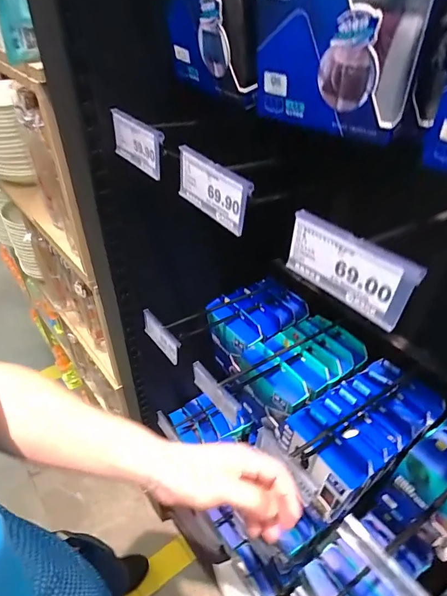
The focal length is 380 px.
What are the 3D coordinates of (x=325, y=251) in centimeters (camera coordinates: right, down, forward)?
(7.4, -2.9, 29.9)

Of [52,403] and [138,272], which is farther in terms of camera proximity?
[138,272]

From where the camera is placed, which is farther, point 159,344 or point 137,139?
point 159,344

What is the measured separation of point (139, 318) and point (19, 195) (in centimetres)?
51.6

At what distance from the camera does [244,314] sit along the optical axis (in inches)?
28.25

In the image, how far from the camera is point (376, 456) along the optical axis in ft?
1.69

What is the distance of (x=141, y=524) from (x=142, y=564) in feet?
0.41

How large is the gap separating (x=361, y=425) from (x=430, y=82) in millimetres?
410

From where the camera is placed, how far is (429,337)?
62.5 centimetres

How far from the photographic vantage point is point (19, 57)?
50.5 cm

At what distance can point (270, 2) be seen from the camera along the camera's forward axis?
1.168 feet

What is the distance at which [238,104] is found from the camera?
0.45 m

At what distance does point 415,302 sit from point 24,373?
57.8 centimetres

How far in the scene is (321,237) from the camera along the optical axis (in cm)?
29.7

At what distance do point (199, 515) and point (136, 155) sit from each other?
0.85 m

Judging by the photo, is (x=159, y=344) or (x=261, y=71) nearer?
(x=261, y=71)

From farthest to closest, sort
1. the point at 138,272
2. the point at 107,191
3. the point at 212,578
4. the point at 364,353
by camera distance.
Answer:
the point at 212,578 → the point at 364,353 → the point at 138,272 → the point at 107,191

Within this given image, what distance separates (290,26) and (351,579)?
0.76 metres

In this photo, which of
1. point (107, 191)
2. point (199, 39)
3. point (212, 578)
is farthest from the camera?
point (212, 578)

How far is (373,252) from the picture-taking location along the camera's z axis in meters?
0.27

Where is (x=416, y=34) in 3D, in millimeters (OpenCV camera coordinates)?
(134, -178, 317)

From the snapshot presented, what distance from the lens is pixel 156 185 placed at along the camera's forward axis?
522 mm

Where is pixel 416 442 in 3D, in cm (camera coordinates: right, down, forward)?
(28.1, 21.8, 54.6)
